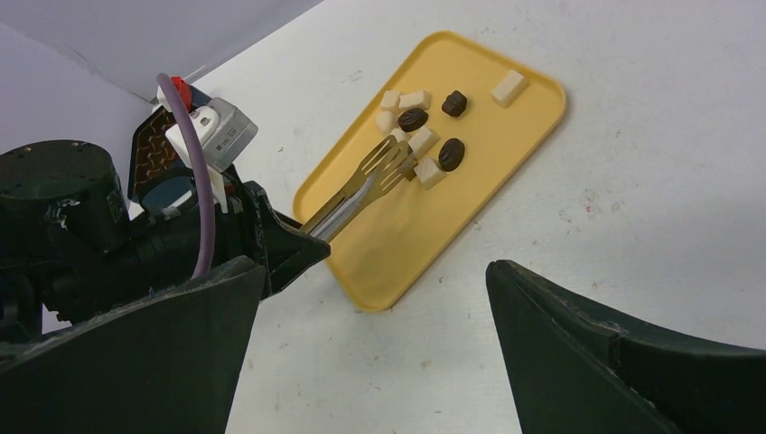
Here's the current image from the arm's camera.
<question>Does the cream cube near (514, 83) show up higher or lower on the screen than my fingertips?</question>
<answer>higher</answer>
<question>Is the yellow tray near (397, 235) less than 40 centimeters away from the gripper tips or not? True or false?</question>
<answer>true</answer>
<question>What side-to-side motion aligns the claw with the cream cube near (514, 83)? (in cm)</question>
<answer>right 14.1</answer>
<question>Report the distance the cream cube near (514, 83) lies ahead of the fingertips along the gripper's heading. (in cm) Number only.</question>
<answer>27.8</answer>
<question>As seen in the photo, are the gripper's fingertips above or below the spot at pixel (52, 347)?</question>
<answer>above</answer>
